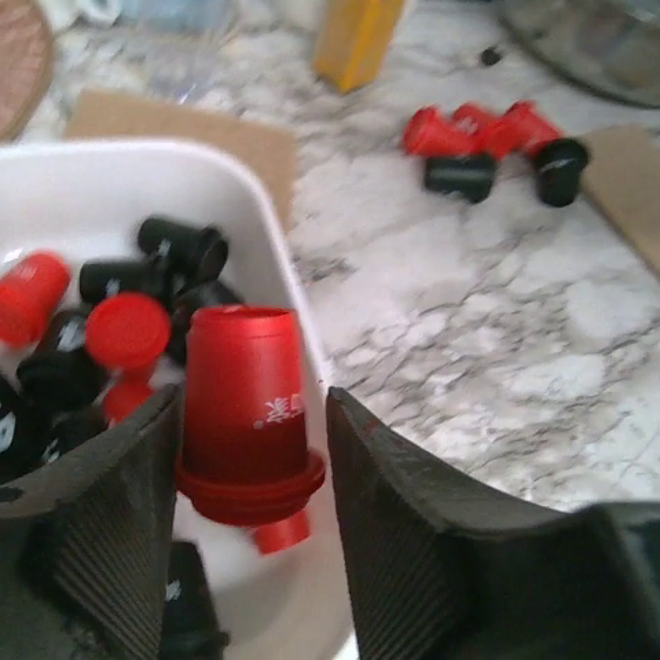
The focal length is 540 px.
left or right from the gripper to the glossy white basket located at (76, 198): Left.
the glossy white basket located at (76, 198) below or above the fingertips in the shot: Above.
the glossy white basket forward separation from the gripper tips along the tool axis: 149 mm.
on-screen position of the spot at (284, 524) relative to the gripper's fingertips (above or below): Below.
